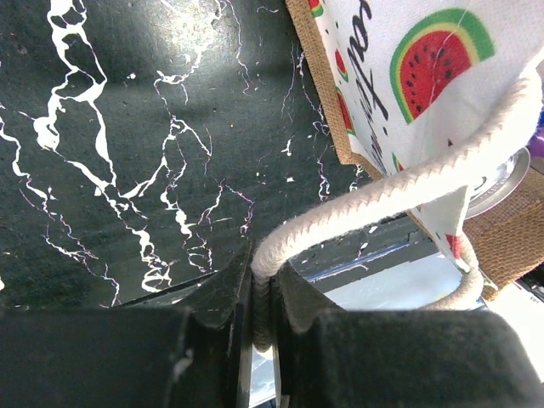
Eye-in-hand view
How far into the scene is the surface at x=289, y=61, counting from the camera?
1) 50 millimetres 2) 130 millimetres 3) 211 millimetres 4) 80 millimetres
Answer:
3
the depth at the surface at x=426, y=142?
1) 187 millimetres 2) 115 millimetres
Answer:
2
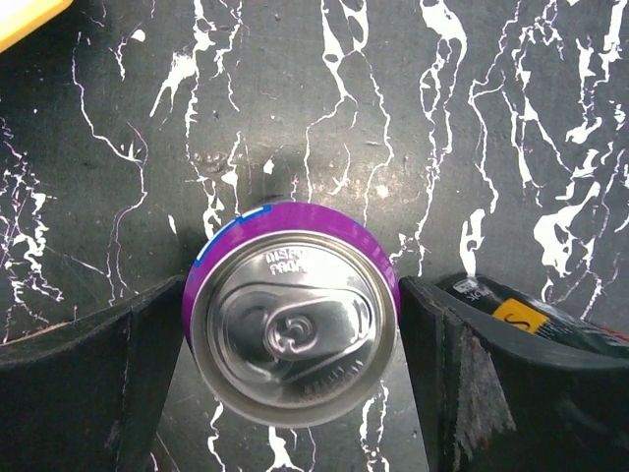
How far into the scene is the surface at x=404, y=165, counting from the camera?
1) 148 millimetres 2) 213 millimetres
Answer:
2
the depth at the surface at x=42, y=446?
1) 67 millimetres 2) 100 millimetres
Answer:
1
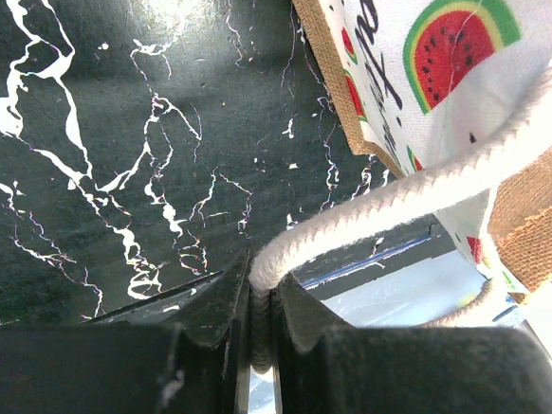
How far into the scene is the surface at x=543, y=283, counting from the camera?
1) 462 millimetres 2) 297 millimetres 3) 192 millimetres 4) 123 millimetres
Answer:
3
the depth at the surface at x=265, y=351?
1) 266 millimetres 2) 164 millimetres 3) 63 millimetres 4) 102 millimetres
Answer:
4
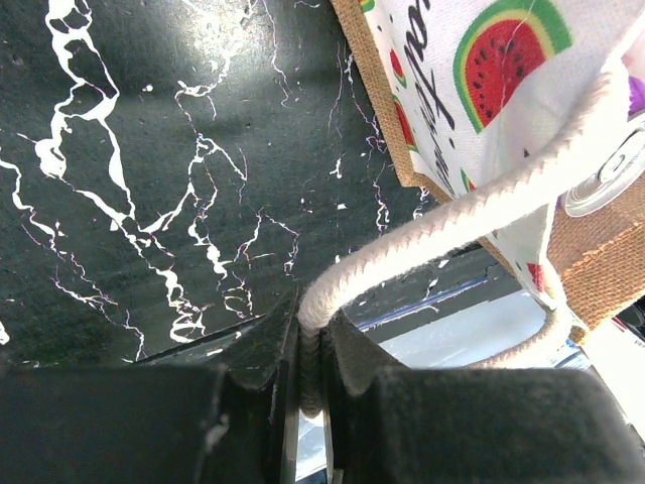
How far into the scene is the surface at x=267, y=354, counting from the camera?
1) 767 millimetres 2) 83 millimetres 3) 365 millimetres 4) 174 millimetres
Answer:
2
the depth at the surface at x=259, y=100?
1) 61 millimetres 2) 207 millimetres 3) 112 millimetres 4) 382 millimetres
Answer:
2
